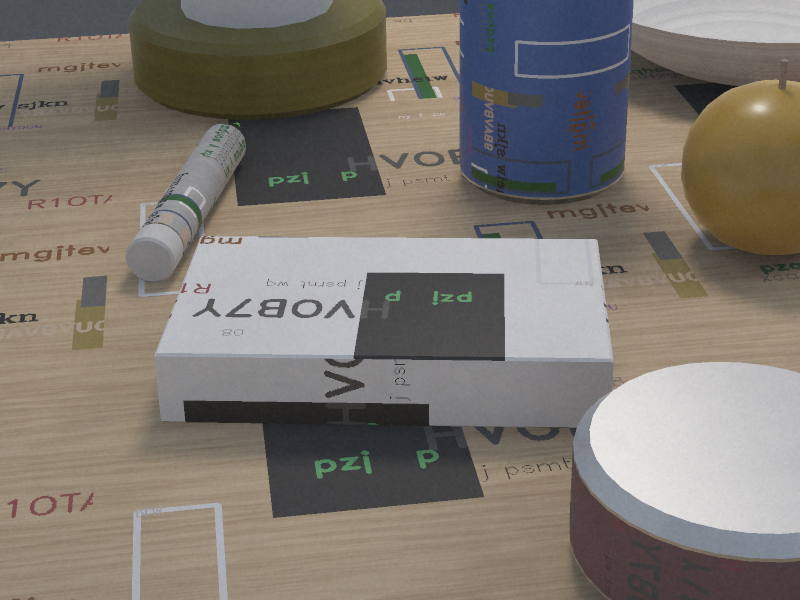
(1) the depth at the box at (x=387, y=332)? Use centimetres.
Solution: The camera is 45.4 cm from the box at (x=387, y=332).
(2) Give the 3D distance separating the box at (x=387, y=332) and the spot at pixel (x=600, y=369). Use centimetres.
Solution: Around 6.4 cm, point to point.
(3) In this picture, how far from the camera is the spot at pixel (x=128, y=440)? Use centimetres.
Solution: 44.9 cm or so.
